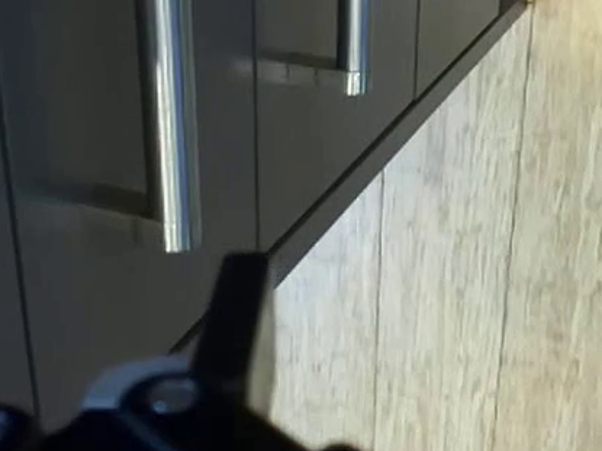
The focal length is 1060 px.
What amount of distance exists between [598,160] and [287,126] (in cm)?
57.4

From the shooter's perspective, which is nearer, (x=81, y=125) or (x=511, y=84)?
(x=81, y=125)

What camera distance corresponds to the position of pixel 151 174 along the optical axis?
1.057 ft

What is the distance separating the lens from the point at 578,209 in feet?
3.296

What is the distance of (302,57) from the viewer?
1.549 ft

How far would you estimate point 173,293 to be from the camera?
0.401m

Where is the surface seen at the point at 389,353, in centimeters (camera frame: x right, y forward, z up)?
(9.7, 116.4, -13.9)

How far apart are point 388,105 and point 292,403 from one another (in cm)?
69.8

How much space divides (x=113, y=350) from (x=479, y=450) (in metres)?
0.866

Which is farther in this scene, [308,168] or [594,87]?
[594,87]

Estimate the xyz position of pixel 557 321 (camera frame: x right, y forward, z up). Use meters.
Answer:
(0.258, 1.062, -0.096)

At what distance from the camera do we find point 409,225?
108.7 cm

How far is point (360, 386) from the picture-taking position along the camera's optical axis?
3.933 feet

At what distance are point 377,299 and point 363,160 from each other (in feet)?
1.870

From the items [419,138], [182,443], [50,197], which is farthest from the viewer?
[419,138]

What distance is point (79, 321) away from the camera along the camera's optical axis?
346mm

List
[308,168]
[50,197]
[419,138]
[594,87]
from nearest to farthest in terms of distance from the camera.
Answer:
[50,197]
[308,168]
[594,87]
[419,138]

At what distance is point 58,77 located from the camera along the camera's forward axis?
1.023 feet

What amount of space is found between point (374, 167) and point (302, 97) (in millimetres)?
131

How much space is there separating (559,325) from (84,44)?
32.55 inches

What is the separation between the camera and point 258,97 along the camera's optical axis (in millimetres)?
441

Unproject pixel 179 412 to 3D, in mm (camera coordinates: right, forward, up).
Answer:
(-13, 114, -20)

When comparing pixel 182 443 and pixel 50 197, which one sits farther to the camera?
pixel 50 197
